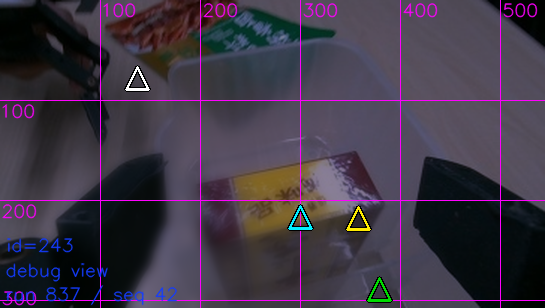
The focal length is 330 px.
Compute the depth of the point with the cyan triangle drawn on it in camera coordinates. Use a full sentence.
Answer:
The scene depth at the point with the cyan triangle drawn on it is 4.0in.
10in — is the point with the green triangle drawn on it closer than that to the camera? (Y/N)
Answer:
Y
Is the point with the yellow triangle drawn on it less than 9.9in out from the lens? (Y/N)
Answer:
Y
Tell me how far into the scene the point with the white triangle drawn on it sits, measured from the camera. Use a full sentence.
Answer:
The distance between the lens and the point with the white triangle drawn on it is 13.1in.
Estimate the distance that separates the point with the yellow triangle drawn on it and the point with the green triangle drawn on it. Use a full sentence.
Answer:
As the crow flies, the point with the yellow triangle drawn on it to the point with the green triangle drawn on it is 4.5in.
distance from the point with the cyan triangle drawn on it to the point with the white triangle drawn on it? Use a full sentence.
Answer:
The point with the cyan triangle drawn on it and the point with the white triangle drawn on it are 11.6in apart.
